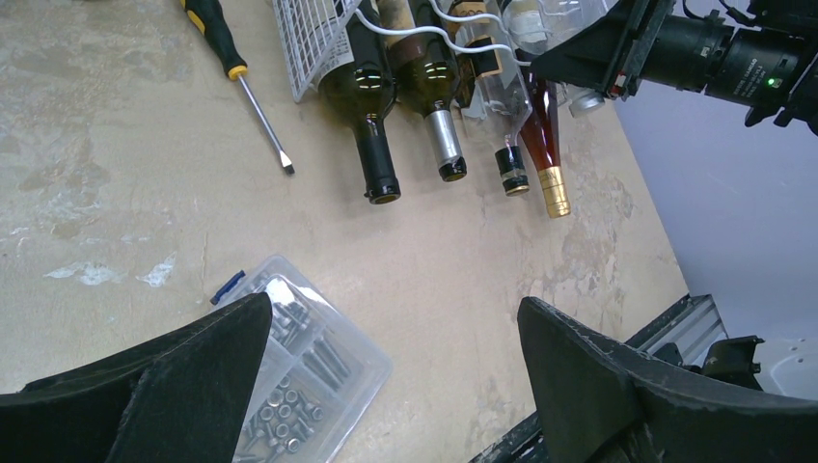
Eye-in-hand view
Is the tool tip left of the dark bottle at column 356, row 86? no
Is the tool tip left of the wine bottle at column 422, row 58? yes
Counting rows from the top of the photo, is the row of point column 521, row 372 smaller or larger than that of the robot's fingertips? larger
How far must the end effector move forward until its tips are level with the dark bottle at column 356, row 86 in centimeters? ~26.1 centimetres
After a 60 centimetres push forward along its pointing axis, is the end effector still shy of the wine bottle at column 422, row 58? no
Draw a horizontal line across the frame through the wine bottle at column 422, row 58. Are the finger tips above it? no
